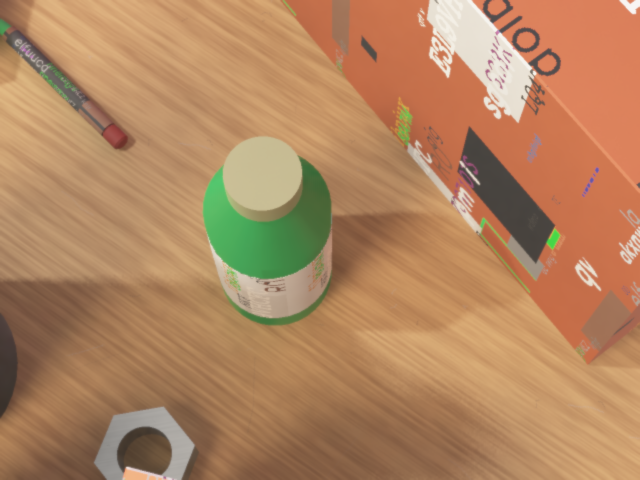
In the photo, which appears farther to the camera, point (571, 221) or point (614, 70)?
point (571, 221)

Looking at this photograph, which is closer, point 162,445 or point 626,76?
point 626,76

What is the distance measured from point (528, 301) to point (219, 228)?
0.169 m

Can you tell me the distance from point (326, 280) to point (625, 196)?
0.179m

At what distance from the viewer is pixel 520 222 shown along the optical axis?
56.5 cm

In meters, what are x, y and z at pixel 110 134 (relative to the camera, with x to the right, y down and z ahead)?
(-0.101, -0.051, 0.637)

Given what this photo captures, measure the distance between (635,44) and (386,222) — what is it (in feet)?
0.647

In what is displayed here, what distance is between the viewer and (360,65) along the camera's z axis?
0.620m

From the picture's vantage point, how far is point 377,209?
63.3cm

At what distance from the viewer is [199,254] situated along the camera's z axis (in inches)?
24.67

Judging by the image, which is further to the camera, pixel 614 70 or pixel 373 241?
pixel 373 241

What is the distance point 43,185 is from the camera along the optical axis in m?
0.638

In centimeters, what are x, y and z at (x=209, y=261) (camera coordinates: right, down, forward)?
(-5.2, 1.0, 62.5)

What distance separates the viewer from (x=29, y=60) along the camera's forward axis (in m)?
0.650

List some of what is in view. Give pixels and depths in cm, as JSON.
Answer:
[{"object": "bottle", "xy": [270, 231], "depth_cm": 51.4}]

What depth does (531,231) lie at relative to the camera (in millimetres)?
560

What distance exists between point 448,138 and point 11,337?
0.721 feet

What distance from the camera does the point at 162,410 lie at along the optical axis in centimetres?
58.3
